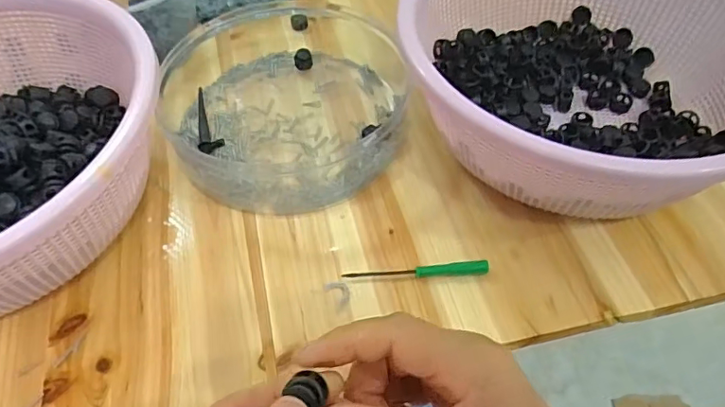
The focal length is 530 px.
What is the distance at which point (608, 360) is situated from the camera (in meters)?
1.15

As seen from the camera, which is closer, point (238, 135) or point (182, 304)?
point (182, 304)

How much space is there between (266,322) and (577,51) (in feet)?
1.17

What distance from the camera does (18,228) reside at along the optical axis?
0.897 ft

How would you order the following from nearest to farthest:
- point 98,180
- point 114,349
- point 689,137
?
point 98,180
point 114,349
point 689,137

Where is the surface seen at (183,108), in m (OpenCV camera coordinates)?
(-0.159, -0.085, 0.474)

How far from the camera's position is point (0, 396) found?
1.067 ft

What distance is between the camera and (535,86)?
1.503ft

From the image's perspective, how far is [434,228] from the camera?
15.34 inches

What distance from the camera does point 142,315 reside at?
354 mm

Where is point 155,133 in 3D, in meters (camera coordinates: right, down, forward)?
(-0.174, -0.058, 0.448)

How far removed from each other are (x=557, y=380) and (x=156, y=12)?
1020 mm

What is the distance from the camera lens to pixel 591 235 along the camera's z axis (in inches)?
15.04

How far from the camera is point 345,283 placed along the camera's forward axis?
36.3 centimetres

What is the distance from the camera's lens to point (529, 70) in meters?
0.47

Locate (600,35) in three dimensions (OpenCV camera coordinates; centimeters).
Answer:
(21.5, -15.2, 48.3)

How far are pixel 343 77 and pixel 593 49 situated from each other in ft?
0.74

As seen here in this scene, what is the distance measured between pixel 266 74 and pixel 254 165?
0.12 meters

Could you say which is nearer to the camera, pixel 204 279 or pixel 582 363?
pixel 204 279

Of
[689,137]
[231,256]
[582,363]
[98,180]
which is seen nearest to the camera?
[98,180]

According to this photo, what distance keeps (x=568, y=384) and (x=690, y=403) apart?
0.25 m

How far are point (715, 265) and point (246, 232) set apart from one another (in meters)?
0.33

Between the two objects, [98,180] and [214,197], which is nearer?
[98,180]
